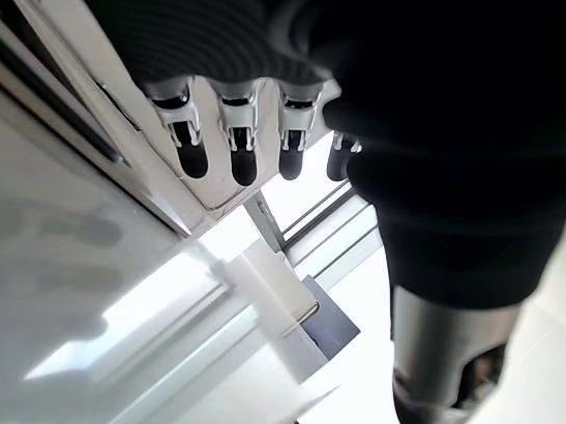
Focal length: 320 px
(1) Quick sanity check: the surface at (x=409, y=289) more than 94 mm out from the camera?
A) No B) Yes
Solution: A
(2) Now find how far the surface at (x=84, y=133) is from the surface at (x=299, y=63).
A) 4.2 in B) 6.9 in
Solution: A
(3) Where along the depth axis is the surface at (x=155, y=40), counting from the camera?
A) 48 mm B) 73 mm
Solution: B
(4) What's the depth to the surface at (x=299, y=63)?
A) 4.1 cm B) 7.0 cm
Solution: B
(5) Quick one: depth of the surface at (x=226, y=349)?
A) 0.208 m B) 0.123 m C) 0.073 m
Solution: A
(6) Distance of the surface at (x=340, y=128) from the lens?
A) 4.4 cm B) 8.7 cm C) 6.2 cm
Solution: C
